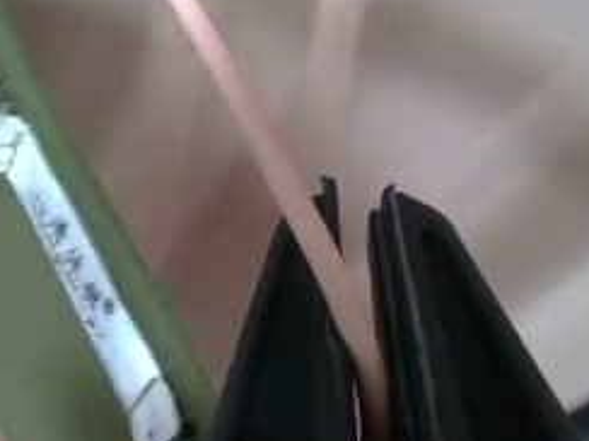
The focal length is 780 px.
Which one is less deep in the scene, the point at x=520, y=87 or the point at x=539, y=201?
the point at x=520, y=87
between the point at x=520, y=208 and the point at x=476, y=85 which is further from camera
the point at x=520, y=208
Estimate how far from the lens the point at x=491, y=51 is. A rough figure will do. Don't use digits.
forty-eight centimetres
